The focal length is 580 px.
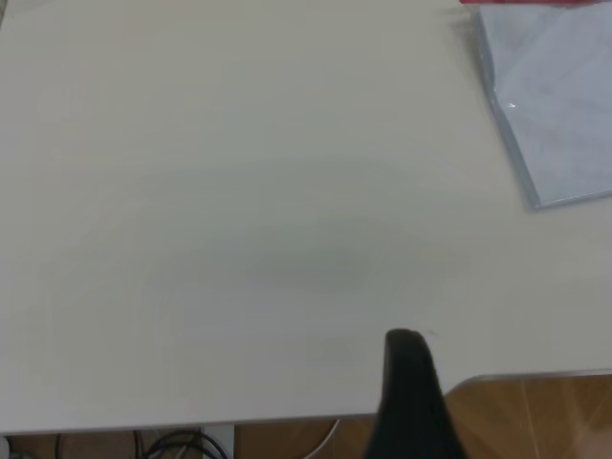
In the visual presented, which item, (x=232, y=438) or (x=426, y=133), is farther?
(x=232, y=438)

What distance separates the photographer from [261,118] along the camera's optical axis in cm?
56.4

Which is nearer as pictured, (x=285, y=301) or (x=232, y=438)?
(x=285, y=301)

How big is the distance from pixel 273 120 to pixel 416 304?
223mm

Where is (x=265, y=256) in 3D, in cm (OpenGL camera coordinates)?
(-4.0, -1.7, -50.0)

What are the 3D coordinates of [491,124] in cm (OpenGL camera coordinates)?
(16.9, 10.5, -55.5)

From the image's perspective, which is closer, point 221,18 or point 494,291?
point 494,291

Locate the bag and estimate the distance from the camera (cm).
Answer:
(555,106), 55.9 cm

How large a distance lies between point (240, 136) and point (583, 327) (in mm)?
340

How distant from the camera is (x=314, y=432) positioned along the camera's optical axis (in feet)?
3.945

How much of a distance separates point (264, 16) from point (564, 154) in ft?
1.088

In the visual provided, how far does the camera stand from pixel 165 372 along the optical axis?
1.506 feet

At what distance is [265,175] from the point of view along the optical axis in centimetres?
53.6

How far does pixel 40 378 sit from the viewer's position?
460 millimetres

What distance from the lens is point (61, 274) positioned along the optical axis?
0.497 m

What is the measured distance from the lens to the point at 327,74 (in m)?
0.586

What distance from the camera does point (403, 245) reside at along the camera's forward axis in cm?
50.3

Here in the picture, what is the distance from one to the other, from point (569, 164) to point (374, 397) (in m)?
0.275
